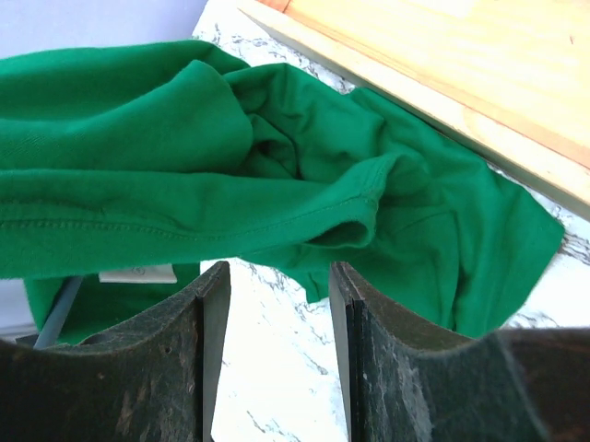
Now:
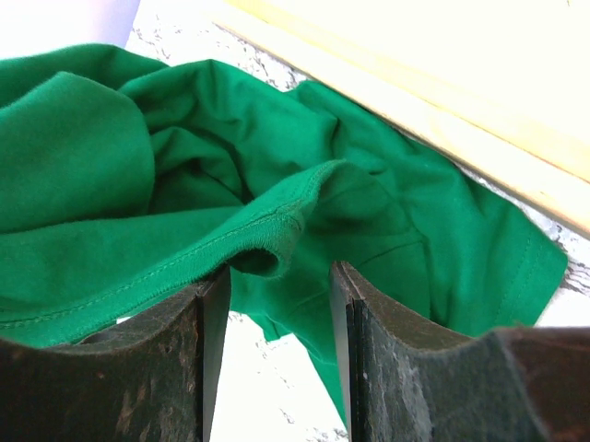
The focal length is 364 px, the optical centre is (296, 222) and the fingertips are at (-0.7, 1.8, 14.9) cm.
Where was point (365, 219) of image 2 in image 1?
[407, 196]
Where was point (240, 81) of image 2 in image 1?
[307, 83]
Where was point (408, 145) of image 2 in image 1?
[443, 141]
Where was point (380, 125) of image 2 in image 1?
[421, 125]
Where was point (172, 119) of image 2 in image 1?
[250, 108]
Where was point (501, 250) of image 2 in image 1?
[514, 220]
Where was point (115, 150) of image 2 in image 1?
[229, 123]
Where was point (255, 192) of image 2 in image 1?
[308, 176]
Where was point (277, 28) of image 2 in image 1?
[341, 44]
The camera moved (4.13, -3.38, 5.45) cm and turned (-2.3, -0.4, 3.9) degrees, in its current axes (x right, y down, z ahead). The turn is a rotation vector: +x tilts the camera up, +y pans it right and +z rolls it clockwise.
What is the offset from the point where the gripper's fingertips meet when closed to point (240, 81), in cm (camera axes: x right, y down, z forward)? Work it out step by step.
In image 1: (307, 83)
Lens distortion: small
Without the rotation = (307, 83) rotated by (2.3, 0.4, -3.9) degrees = (300, 65)
Shift in x = 300 - 240 = 60 px
Pixels from centre = 300 - 296 = 4 px
Depth = (focal length * move right - pixels from centre * move ahead) / shift = (364 * 4.13 - 4 * 5.45) / 60 = (1503.32 - 21.8) / 60 = 1481.52 / 60 = 24.7 cm
Right of the camera = (x - centre x) * depth / focal length = (240 - 296) * 24.7 / 364 = -3.8 cm
Down from the camera = (y - centre y) * depth / focal length = (81 - 222) * 24.7 / 364 = -9.6 cm
From the fingertips = (right, down, depth) - fingertips = (-3.8, -9.6, 24.7) - (-0.7, 1.8, 14.9) = (-3.1, -11.4, 9.8) cm
Between the fingers? no
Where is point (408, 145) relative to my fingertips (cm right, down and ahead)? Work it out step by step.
In image 1: (443, 141)
Lens distortion: small
Without the rotation = (443, 141) rotated by (2.3, 0.4, -3.9) degrees = (441, 115)
Shift in x = 441 - 408 = 33 px
Pixels from centre = 441 - 296 = 145 px
Depth = (focal length * move right - pixels from centre * move ahead) / shift = (364 * 4.13 - 145 * 5.45) / 33 = (1503.32 - 790.25) / 33 = 713.07 / 33 = 21.6 cm
Right of the camera = (x - centre x) * depth / focal length = (408 - 296) * 21.6 / 364 = 6.6 cm
Down from the camera = (y - centre y) * depth / focal length = (145 - 222) * 21.6 / 364 = -4.6 cm
From the fingertips = (right, down, depth) - fingertips = (6.6, -4.6, 21.6) - (-0.7, 1.8, 14.9) = (7.3, -6.4, 6.7) cm
Between the fingers? no
